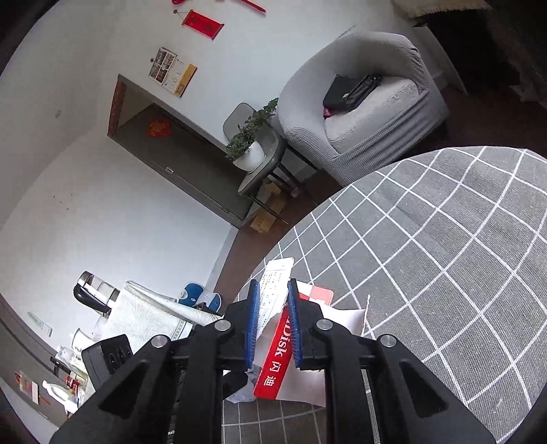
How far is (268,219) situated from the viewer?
1734 mm

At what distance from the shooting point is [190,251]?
6.770 feet

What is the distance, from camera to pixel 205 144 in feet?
8.36

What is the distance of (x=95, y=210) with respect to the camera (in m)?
1.50

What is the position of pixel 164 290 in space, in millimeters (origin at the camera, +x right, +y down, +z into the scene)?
(-1028, 568, 1746)

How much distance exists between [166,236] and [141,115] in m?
1.69

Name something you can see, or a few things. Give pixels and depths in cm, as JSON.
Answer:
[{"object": "torn cardboard package", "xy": [279, 355], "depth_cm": 10.0}]

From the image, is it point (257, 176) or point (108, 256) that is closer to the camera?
point (257, 176)

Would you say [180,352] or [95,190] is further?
[95,190]

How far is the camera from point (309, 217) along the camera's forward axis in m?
0.28

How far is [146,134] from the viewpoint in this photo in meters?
2.04

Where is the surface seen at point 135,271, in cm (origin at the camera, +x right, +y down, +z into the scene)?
(-127.8, 37.6, 162.6)

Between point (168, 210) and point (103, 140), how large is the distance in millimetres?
1267

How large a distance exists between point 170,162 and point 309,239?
2.42m

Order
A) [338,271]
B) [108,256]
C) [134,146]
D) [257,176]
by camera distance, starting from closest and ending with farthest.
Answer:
[338,271] → [257,176] → [108,256] → [134,146]

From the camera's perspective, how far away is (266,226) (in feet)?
5.70

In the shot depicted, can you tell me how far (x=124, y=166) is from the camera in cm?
181.9

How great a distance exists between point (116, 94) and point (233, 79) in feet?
4.33
